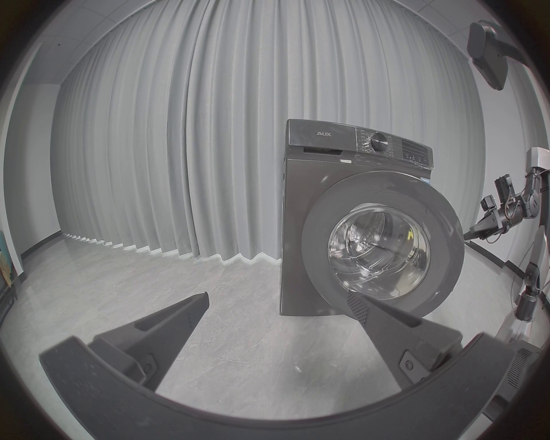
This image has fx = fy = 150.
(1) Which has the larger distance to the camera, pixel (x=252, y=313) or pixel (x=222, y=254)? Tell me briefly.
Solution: My answer is pixel (x=222, y=254).
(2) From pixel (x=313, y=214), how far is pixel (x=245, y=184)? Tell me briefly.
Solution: That's roughly 0.631 meters.
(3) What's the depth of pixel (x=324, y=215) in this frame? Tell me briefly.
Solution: About 0.450 meters.
